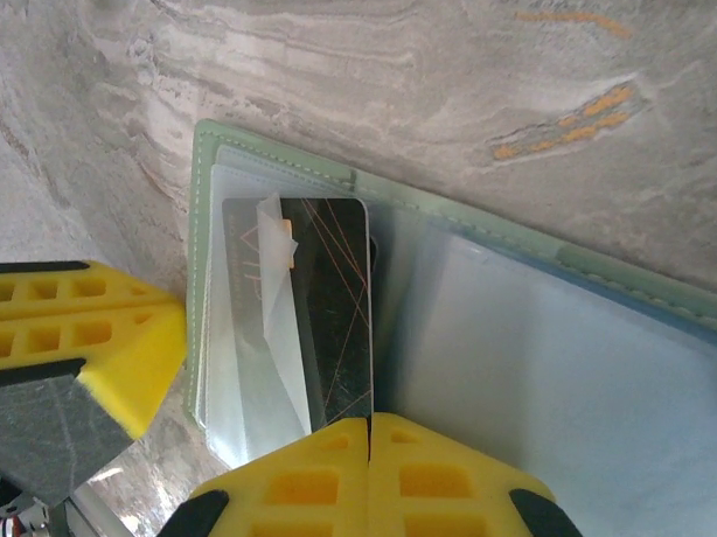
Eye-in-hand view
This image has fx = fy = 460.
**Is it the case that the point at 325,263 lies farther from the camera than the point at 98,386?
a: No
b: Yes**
a: No

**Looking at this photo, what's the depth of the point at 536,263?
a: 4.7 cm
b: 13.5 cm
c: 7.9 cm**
c: 7.9 cm

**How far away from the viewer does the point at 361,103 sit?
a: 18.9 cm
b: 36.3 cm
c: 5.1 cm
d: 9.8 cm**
d: 9.8 cm

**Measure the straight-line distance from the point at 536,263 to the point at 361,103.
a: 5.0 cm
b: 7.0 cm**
a: 5.0 cm

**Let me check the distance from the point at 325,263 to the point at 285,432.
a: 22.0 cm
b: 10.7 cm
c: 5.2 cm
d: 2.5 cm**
c: 5.2 cm

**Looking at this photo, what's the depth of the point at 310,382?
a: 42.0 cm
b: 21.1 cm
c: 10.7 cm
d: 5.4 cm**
c: 10.7 cm

